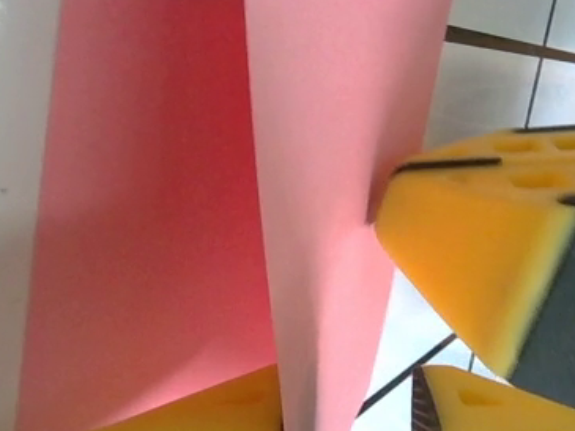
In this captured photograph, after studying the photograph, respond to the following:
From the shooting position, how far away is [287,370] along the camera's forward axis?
0.301 feet

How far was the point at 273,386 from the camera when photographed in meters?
0.085

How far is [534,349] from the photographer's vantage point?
0.106m

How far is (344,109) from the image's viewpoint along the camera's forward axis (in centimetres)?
11.4

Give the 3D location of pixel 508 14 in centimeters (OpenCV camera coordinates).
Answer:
(6.4, -5.8, 17.1)

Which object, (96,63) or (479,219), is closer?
(96,63)

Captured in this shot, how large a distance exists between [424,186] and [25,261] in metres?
0.070

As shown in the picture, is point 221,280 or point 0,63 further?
point 221,280

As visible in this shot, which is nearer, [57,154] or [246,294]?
[57,154]

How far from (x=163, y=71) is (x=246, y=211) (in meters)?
0.030

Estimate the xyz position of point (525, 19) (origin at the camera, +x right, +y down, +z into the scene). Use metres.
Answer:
(0.074, -0.061, 0.183)

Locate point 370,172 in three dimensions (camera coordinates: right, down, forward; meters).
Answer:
(0.017, -0.009, 0.128)

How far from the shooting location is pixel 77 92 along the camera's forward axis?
75mm

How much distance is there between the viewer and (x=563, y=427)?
0.070m

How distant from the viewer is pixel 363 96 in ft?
0.389

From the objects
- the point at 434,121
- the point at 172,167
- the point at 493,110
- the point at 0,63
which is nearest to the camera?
the point at 0,63

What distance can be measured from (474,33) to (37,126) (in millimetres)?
120

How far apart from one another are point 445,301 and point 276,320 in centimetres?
3.5

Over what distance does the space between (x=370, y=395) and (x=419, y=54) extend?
9.2 cm

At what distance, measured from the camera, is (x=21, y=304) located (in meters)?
0.079

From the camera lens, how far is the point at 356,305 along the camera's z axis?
0.137 metres

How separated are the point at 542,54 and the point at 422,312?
0.326 feet

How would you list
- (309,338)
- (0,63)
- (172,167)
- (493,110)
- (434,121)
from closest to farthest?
(0,63), (172,167), (309,338), (434,121), (493,110)
